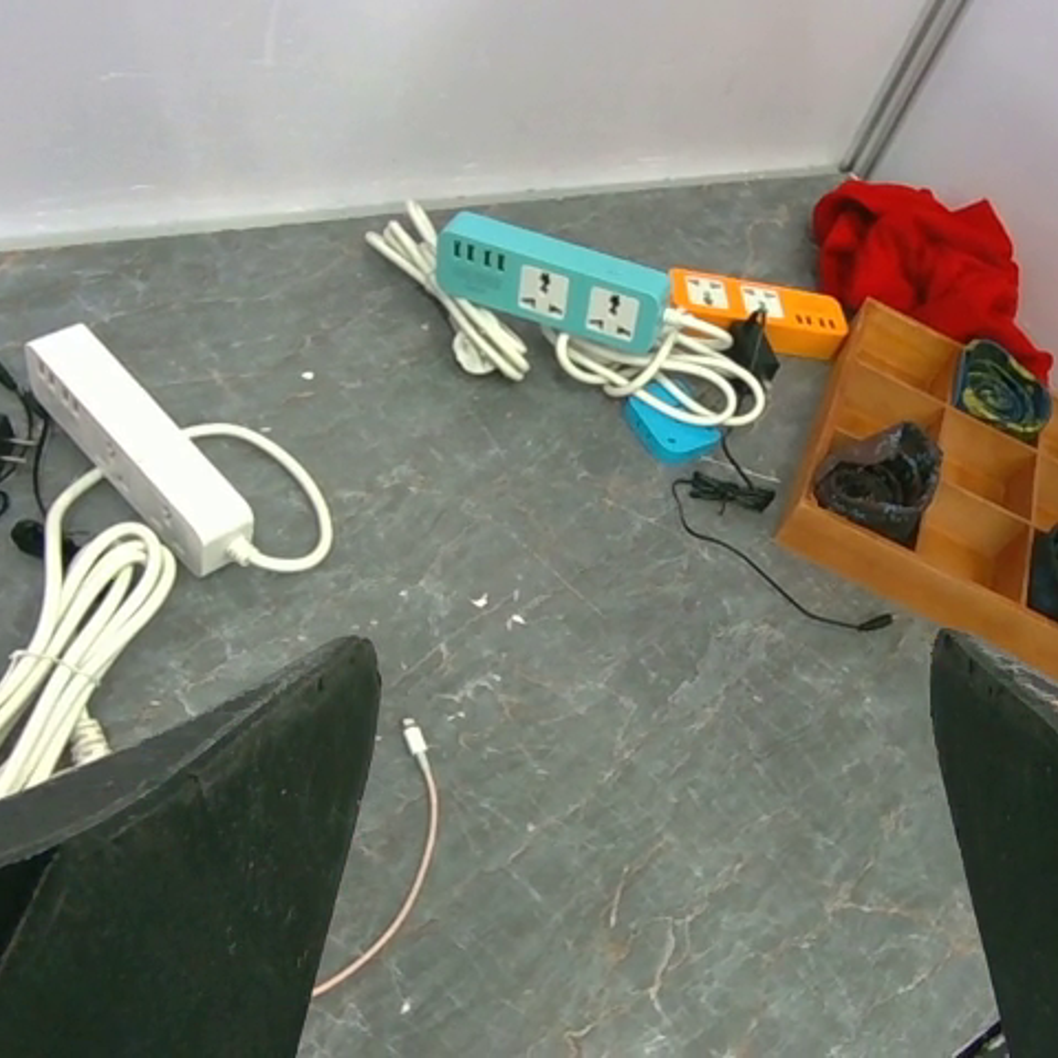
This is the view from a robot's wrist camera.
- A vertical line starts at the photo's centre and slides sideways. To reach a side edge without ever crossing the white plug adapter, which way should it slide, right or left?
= right
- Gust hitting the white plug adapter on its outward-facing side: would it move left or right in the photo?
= right
